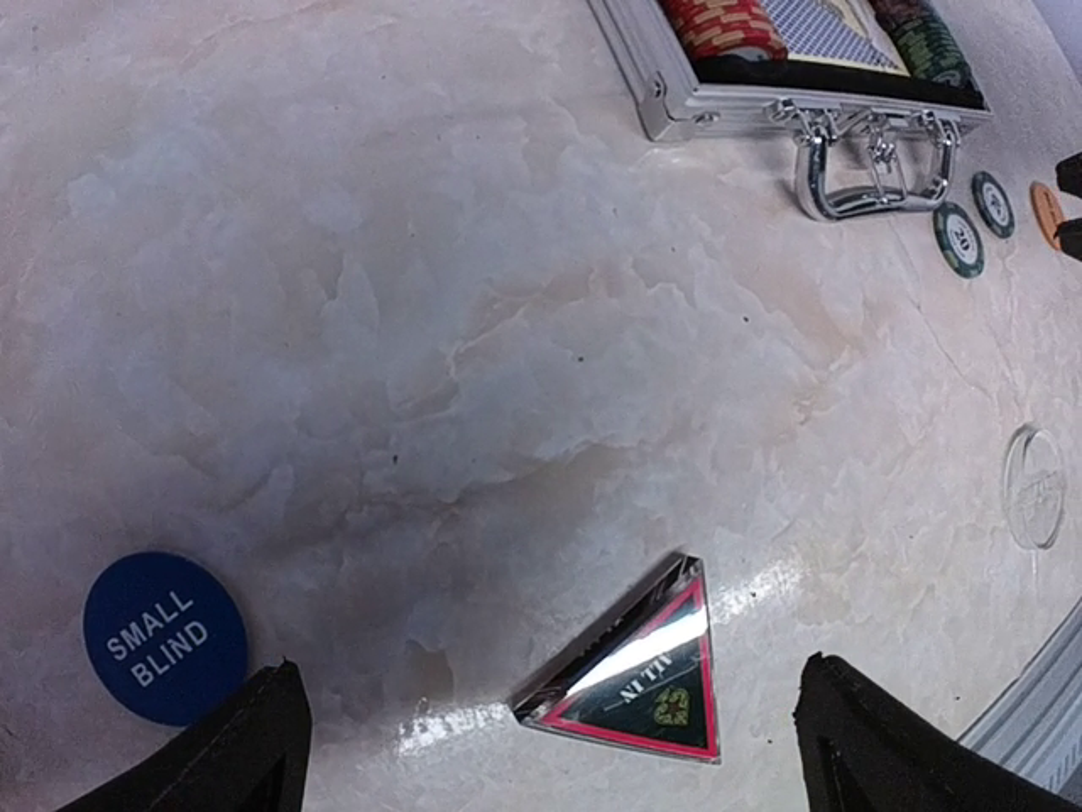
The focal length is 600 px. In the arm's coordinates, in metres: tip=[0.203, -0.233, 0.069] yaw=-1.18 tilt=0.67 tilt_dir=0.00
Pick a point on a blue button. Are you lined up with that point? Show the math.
Blue button: at (163, 626)
Spot straight below the gripper: (481, 628)
Offset right in the picture ≈ -0.087 m
Offset up in the picture ≈ 0.000 m
Picture right, in the arm's axes = (cos(yaw), sin(yaw)) = (cos(-1.18), sin(-1.18)) = (0.381, -0.925)
Picture up, in the arm's axes = (-sin(yaw), cos(yaw)) = (0.925, 0.381)
Move = offset right · picture right + offset up · picture up = -0.087 · (0.381, -0.925) + 0.000 · (0.925, 0.381) = (-0.033, 0.080) m
New position = tip + move = (0.203, -0.233) + (-0.033, 0.080) = (0.170, -0.153) m
Length of the move = √((-0.033)² + 0.080²) = 0.087 m
Lined up (within 0.02 m)? 0.087 ≥ 0.02, so no
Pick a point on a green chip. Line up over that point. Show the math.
Green chip: at (956, 232)
Spot straight below the gripper: (481, 628)
Offset right in the picture ≈ 0.231 m
Offset up in the picture ≈ 0.150 m
Picture right, in the arm's axes = (cos(yaw), sin(yaw)) = (cos(-1.18), sin(-1.18)) = (0.381, -0.925)
Picture up, in the arm's axes = (-sin(yaw), cos(yaw)) = (0.925, 0.381)
Move = offset right · picture right + offset up · picture up = 0.231 · (0.381, -0.925) + 0.150 · (0.925, 0.381) = (0.227, -0.157) m
New position = tip + move = (0.203, -0.233) + (0.227, -0.157) = (0.430, -0.390) m
Length of the move = √(0.227² + (-0.157)²) = 0.276 m
Lined up before the move (within 0.02 m)? 0.276 ≥ 0.02, so no
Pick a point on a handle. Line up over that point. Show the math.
Handle: at (820, 127)
Spot straight below the gripper: (481, 628)
Offset right in the picture ≈ 0.115 m
Offset up in the picture ≈ 0.158 m
Picture right, in the arm's axes = (cos(yaw), sin(yaw)) = (cos(-1.18), sin(-1.18)) = (0.381, -0.925)
Picture up, in the arm's axes = (-sin(yaw), cos(yaw)) = (0.925, 0.381)
Move = offset right · picture right + offset up · picture up = 0.115 · (0.381, -0.925) + 0.158 · (0.925, 0.381) = (0.190, -0.046) m
New position = tip + move = (0.203, -0.233) + (0.190, -0.046) = (0.393, -0.279) m
Length of the move = √(0.190² + (-0.046)²) = 0.195 m
Lined up before the move (within 0.02 m)? 0.195 ≥ 0.02, so no
